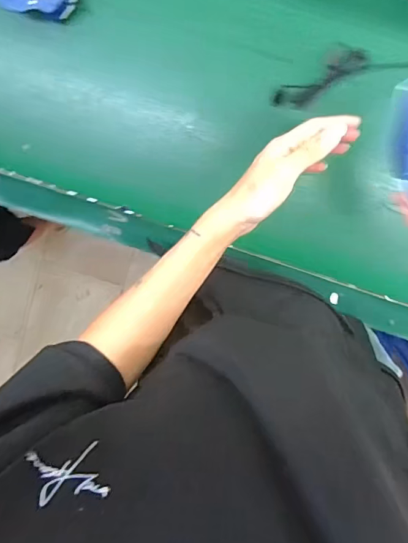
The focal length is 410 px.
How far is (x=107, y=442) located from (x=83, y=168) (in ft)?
1.479

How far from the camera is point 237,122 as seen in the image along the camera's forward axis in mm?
574

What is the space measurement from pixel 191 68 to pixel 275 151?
0.266 meters

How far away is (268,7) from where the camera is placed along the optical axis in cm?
50.7

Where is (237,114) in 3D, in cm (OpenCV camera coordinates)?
(4.8, -22.9, 56.9)

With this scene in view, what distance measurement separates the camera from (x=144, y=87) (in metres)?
0.556

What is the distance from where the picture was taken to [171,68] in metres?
0.545

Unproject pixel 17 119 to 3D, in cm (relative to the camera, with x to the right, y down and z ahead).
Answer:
(-27.7, -22.8, 59.9)

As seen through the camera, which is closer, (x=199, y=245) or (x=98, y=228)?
(x=199, y=245)

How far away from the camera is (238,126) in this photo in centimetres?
57.6

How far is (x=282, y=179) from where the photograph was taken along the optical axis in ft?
1.162

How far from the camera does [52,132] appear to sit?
601 millimetres

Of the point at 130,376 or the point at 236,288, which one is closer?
the point at 130,376

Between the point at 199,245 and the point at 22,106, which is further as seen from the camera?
the point at 22,106

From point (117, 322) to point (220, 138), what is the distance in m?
0.325

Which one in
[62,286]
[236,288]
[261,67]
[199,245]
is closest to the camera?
[199,245]

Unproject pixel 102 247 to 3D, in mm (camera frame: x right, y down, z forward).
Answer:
(-365, -95, 1501)

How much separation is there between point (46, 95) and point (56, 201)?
15.5 cm

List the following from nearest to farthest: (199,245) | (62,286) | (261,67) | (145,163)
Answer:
(199,245) → (261,67) → (145,163) → (62,286)

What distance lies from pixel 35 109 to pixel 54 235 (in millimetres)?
889

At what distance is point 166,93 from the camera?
56.0 cm

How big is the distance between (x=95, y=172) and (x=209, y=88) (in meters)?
0.211

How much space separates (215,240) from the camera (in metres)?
0.380
